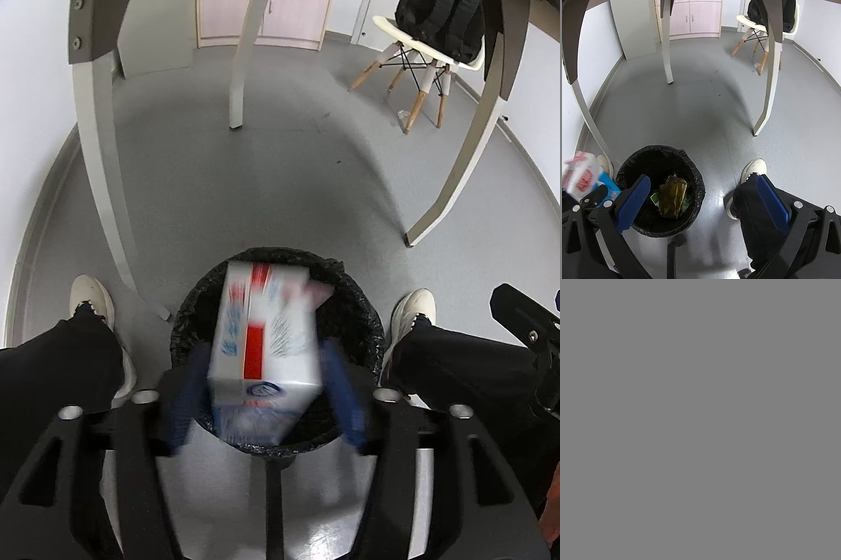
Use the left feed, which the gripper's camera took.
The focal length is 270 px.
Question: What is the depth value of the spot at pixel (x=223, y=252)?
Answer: Approximately 61.3 cm.

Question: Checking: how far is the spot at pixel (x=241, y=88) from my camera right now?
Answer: 64.2 cm from the camera.

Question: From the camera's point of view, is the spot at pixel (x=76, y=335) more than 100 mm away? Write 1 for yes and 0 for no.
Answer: 1

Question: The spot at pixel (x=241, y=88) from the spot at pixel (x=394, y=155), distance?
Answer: Best guess: 59.6 cm.

